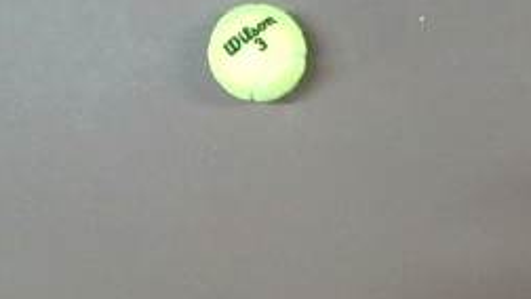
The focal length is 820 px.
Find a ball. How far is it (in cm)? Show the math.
Pixel: (258, 47)
Edges: (207, 53), (306, 53)
Size in pixels = 306 - 207 = 99 px
Actual size ≈ 6.8 cm
Depth = focal length × actual size / size in pixels = 820 × 6.8 / 99 = 56.3 cm
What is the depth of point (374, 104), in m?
0.618
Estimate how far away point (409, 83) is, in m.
0.616
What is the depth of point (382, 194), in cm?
62.6
